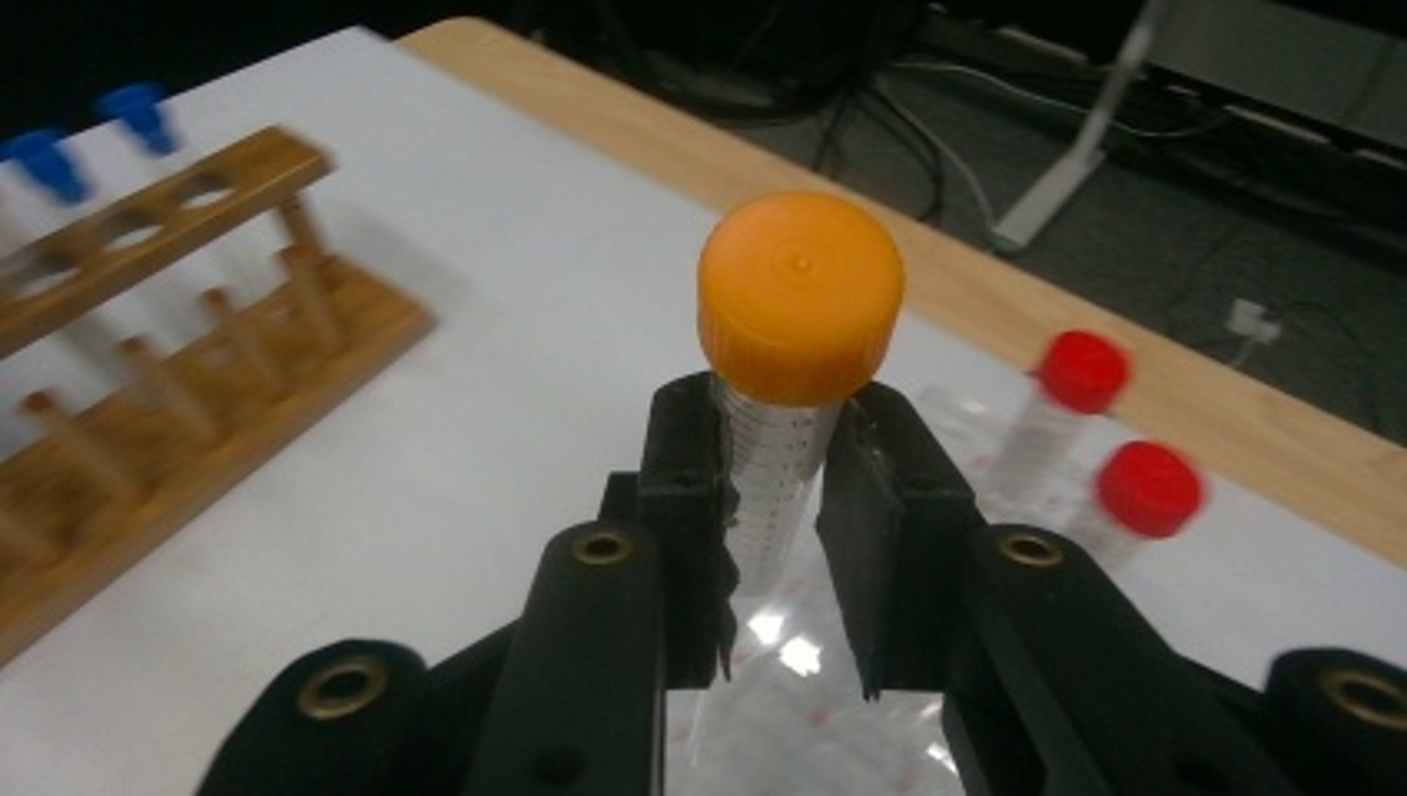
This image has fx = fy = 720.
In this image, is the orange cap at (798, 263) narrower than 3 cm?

Yes

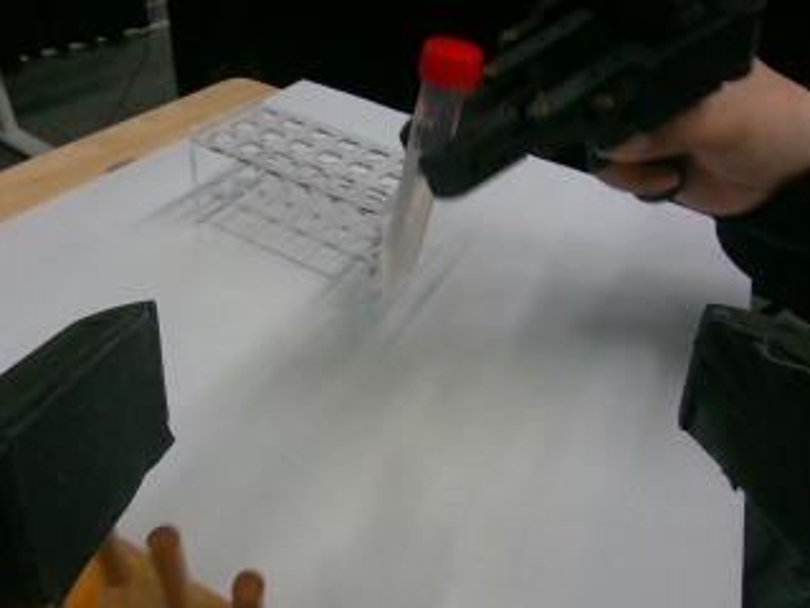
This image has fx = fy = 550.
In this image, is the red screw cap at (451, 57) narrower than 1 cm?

No

